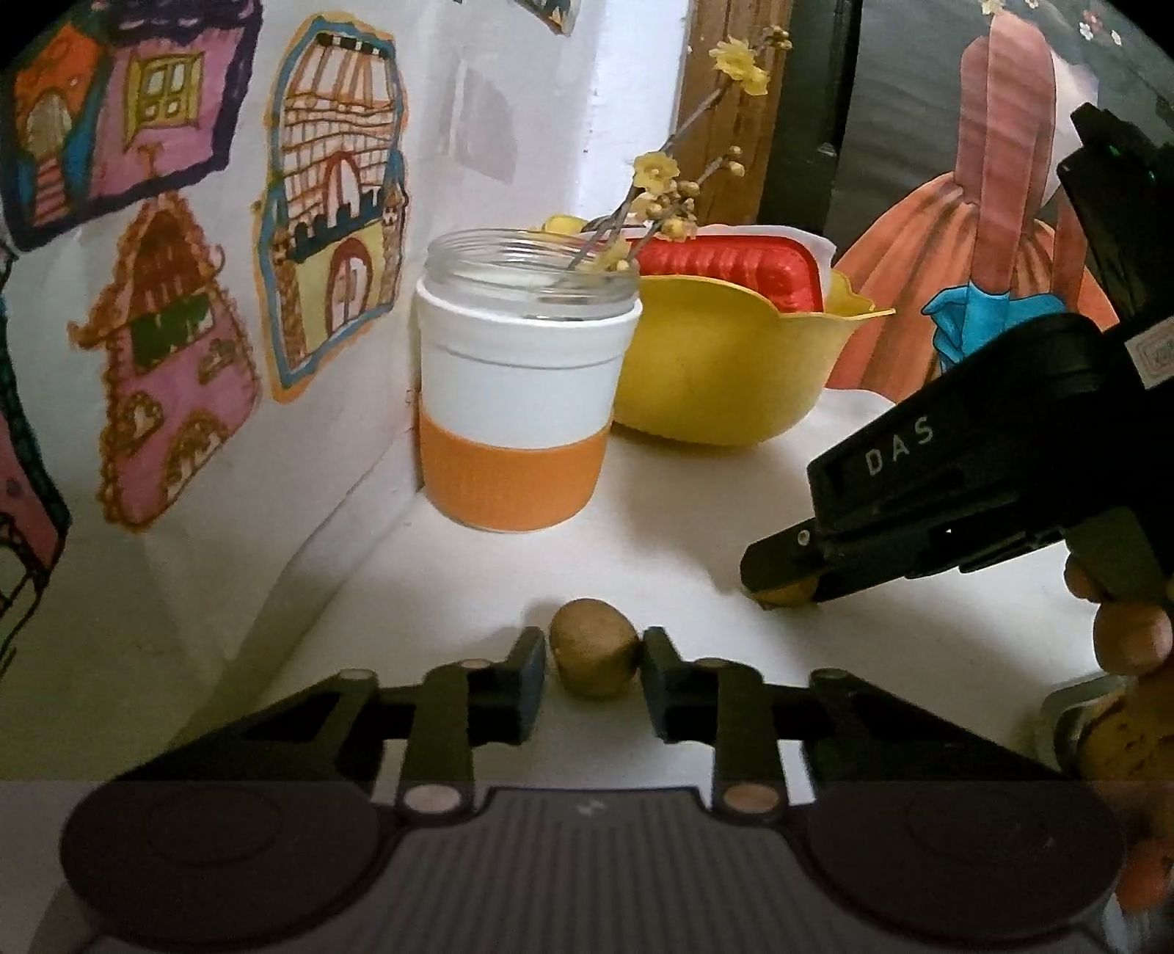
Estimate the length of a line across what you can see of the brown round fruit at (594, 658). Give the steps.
True size ≈ 2.9 cm
Endpoints: (594, 599), (594, 698)
Size in pixels = 698 − 599 = 99 px
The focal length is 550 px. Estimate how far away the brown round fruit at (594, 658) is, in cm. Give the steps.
Distance from the camera = focal length × true size / size in pixels = 550 × 2.9 / 99 = 16.1 cm
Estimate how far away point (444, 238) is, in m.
0.187
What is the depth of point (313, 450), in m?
0.143
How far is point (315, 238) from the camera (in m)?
0.115
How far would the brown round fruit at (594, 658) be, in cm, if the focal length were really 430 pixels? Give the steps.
Distance from the camera = focal length × true size / size in pixels = 430 × 2.9 / 99 = 12.6 cm
